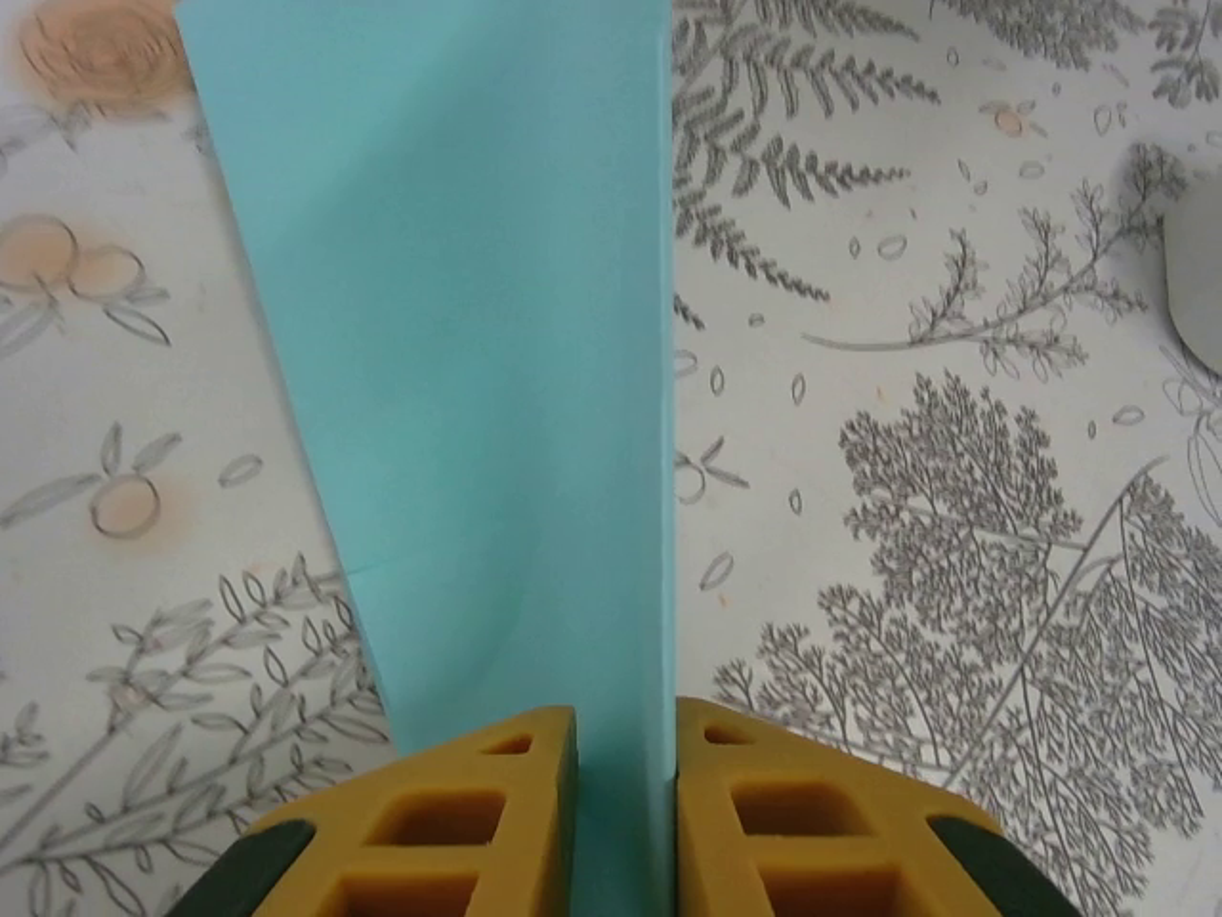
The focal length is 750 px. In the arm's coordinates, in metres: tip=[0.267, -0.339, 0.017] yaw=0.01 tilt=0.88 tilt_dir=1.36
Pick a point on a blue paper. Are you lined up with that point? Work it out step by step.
Blue paper: at (480, 383)
Where the gripper would land if lowered straight down: (618, 738)
Gap right in the picture ≈ -0.019 m
Gap up in the picture ≈ 0.051 m
Picture right, in the arm's axes = (cos(yaw), sin(yaw)) = (cos(0.01), sin(0.01)) = (1.000, 0.010)
Picture up, in the arm's axes = (-sin(yaw), cos(yaw)) = (-0.010, 1.000)
Move = gap right × picture right + gap up × picture up = -0.019 × (1.000, 0.010) + 0.051 × (-0.010, 1.000) = (-0.020, 0.051) m
New position = tip + move = (0.267, -0.339) + (-0.020, 0.051) = (0.247, -0.288) m
Length of the move = √((-0.020)² + 0.051²) = 0.055 m
Lined up (within 0.02 m)? 0.055 ≥ 0.02, so no
